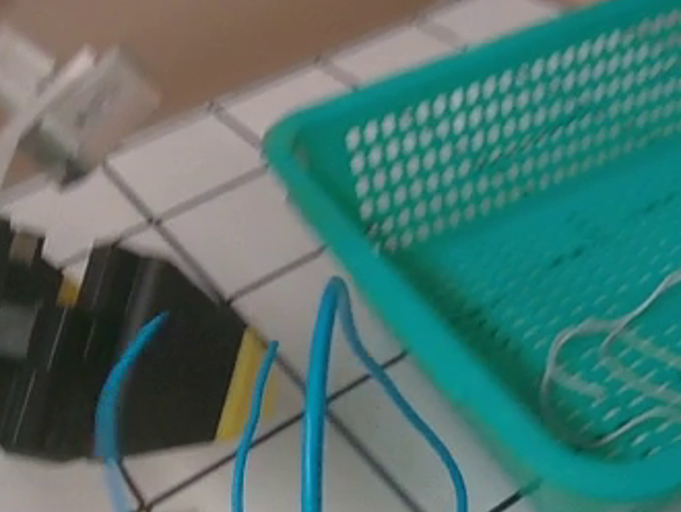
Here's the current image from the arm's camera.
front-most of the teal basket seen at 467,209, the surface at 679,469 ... the surface at 679,469
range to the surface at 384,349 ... 17.1 inches
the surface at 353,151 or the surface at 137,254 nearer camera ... the surface at 137,254
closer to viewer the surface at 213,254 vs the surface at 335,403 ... the surface at 335,403
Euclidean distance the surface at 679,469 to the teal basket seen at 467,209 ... 10.1 inches
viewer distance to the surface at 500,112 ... 18.4 inches
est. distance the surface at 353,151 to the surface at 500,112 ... 3.7 inches
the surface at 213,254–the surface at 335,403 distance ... 5.7 inches
